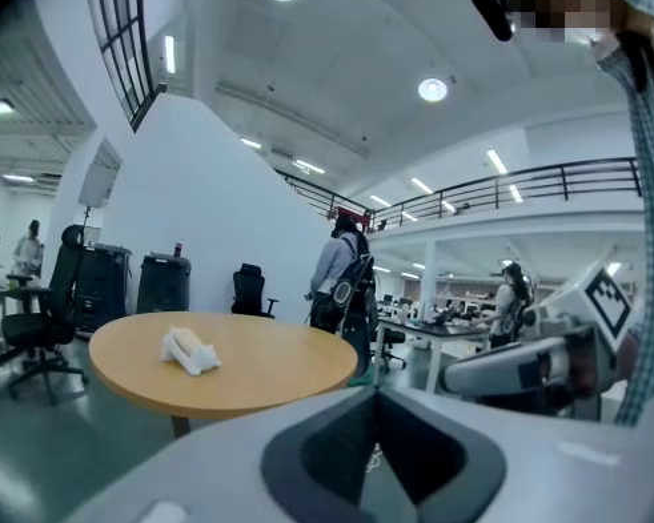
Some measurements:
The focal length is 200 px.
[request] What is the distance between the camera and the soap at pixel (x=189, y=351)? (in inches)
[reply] About 16.2 in from the camera.
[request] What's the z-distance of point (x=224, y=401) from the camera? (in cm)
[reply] Roughly 31.2 cm.
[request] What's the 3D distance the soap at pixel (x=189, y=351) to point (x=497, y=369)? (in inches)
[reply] ~22.2 in
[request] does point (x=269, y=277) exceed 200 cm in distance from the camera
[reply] Yes
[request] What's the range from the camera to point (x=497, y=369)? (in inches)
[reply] Approximately 3.9 in.
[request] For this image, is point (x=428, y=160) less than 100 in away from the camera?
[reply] No
